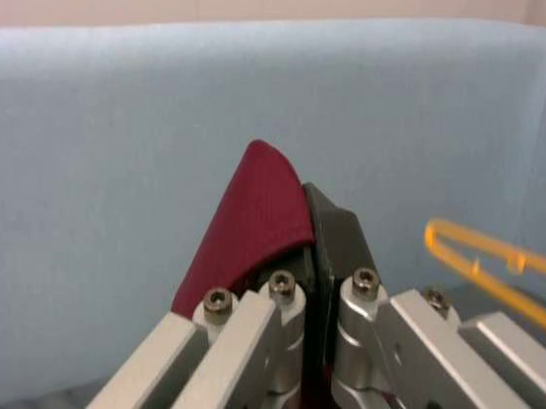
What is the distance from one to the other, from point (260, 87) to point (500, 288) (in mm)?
525

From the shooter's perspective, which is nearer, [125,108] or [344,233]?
[344,233]

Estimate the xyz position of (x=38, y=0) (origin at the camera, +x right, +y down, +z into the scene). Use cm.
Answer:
(-33.9, -22.1, 45.5)

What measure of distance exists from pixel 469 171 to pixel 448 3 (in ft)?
0.917

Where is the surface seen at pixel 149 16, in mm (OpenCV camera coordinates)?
(-197, -226, 506)

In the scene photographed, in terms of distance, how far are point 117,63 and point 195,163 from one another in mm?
139

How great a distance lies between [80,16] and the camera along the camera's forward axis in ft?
1.562

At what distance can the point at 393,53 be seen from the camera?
50.9cm

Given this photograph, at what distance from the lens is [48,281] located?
0.451m

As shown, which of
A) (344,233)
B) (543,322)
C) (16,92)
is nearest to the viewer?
(344,233)

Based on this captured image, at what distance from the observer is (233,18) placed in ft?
1.796

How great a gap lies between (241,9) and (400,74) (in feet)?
0.912

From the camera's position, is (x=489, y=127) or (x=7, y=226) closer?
(x=7, y=226)

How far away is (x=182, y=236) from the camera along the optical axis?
0.478 metres

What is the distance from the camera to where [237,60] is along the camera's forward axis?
444 millimetres

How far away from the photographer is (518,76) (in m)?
0.570

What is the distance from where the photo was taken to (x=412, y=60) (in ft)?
1.702

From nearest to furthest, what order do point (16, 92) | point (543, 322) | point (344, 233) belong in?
point (344, 233)
point (16, 92)
point (543, 322)

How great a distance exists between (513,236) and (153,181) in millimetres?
673

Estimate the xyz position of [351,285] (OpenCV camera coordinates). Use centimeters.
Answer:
(2.3, 1.8, 9.6)

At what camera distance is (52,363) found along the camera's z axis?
1.577 feet

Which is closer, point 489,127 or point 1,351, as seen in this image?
point 1,351

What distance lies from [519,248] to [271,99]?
0.539 metres
